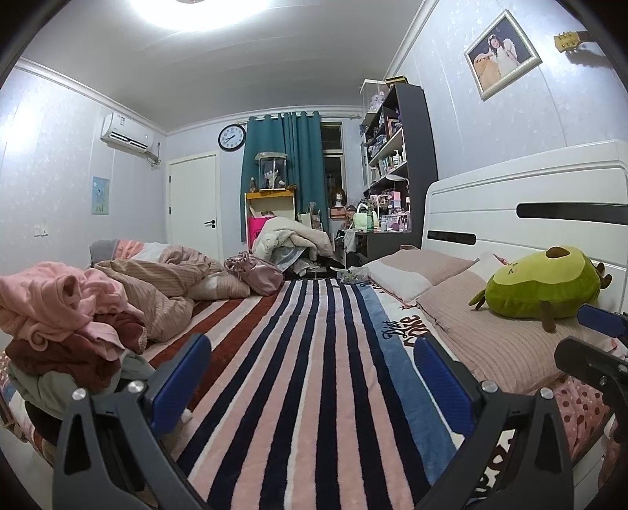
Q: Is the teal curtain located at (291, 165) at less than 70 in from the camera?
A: no
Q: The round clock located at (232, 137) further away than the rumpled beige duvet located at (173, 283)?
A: yes
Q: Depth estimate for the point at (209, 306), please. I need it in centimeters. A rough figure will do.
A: approximately 101 cm
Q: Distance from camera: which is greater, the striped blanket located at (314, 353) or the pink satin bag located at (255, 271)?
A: the pink satin bag
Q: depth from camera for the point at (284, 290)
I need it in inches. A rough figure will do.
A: approximately 50 in
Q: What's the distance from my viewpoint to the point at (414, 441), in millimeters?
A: approximately 278 mm
